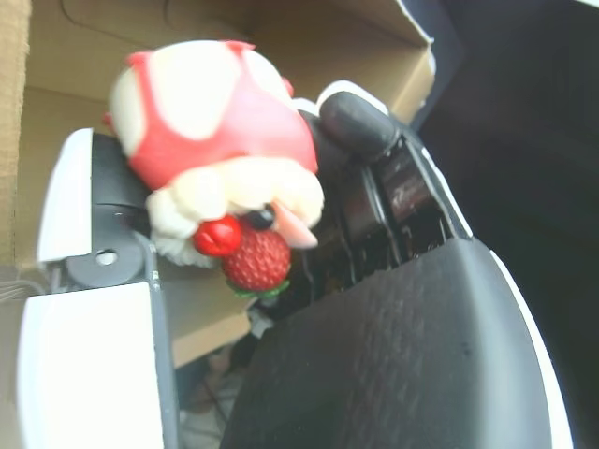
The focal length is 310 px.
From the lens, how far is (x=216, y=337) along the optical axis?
28.6 centimetres

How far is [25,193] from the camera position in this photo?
23.2 centimetres
